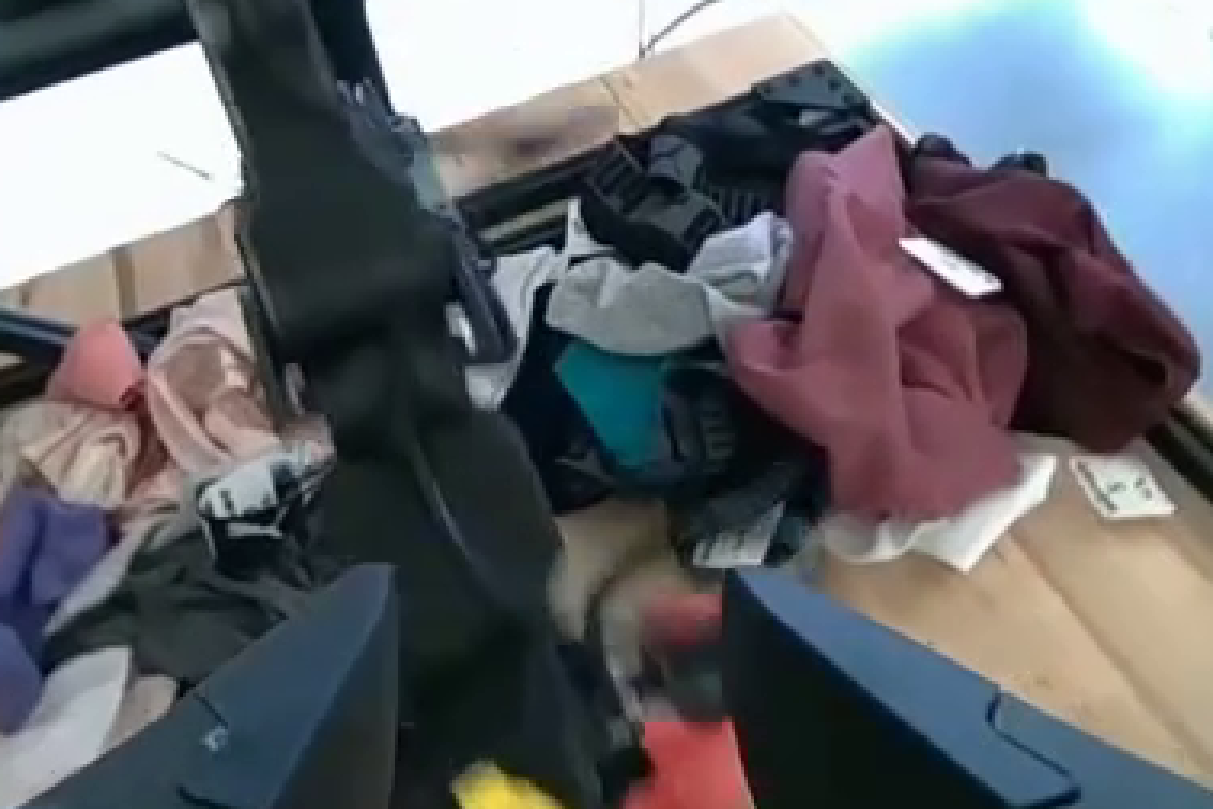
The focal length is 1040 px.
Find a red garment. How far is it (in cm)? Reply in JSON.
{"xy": [1012, 216], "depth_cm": 55.3}
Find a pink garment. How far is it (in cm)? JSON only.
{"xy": [890, 377], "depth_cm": 48.7}
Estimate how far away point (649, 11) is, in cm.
240.5
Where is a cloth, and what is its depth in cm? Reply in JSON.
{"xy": [868, 540], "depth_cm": 53.3}
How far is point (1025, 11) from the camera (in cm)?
222.5
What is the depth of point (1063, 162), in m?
1.932
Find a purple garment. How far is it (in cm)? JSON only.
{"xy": [49, 540], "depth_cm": 58.9}
